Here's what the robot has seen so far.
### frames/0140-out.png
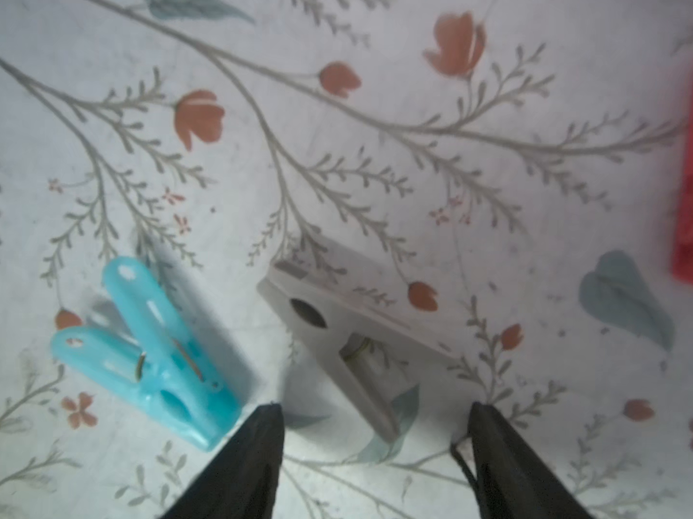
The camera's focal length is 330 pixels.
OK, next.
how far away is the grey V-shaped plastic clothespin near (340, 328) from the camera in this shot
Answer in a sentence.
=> Looking through the camera, the grey V-shaped plastic clothespin near (340, 328) is about 8.7 centimeters away.
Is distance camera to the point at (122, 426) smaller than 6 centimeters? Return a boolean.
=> False
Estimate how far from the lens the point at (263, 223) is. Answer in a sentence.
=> The camera sees the point at (263, 223) at a depth of 9.9 centimeters.
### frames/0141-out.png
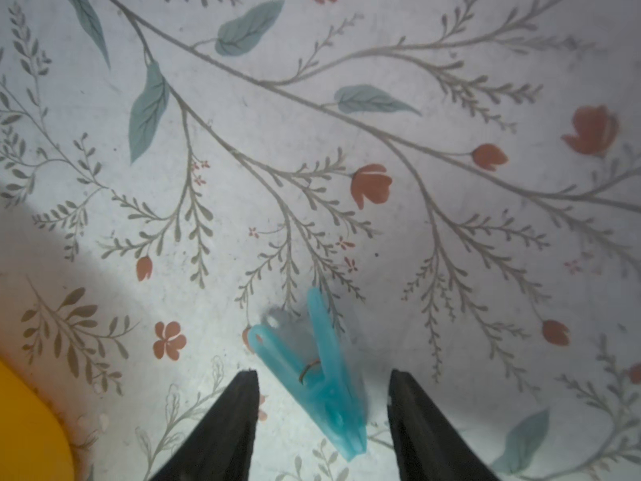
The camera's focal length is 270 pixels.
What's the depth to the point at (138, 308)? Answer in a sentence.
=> The depth at the point at (138, 308) is 12.0 centimeters.
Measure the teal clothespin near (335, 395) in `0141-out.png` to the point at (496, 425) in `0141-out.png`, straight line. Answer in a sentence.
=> In the real scene, the teal clothespin near (335, 395) in `0141-out.png` and the point at (496, 425) in `0141-out.png` are separated by 5.9 centimeters, point to point.
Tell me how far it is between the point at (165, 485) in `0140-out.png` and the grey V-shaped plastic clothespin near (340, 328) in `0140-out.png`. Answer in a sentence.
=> From the point at (165, 485) in `0140-out.png` to the grey V-shaped plastic clothespin near (340, 328) in `0140-out.png` it is 8.4 centimeters.
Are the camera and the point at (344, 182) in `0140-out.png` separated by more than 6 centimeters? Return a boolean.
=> True
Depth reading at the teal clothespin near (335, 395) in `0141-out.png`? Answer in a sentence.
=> The distance between the lens and the teal clothespin near (335, 395) in `0141-out.png` is 10.1 centimeters.
